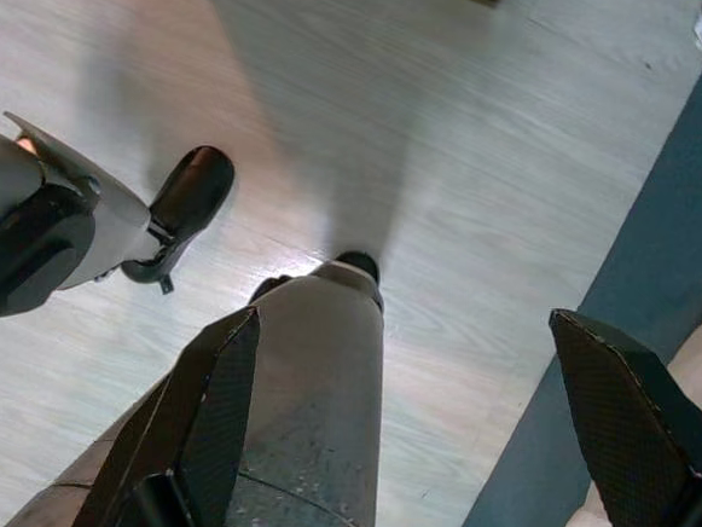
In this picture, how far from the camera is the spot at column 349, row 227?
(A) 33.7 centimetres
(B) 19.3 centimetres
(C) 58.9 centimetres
C
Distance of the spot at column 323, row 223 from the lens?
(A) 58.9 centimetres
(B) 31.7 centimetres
A
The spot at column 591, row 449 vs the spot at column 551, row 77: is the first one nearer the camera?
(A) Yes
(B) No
A
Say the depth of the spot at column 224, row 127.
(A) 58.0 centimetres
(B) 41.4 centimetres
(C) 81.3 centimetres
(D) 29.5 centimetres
A
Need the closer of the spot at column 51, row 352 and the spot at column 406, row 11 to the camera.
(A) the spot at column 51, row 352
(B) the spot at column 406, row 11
B
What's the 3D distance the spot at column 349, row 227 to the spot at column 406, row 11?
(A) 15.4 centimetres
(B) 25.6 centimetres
B
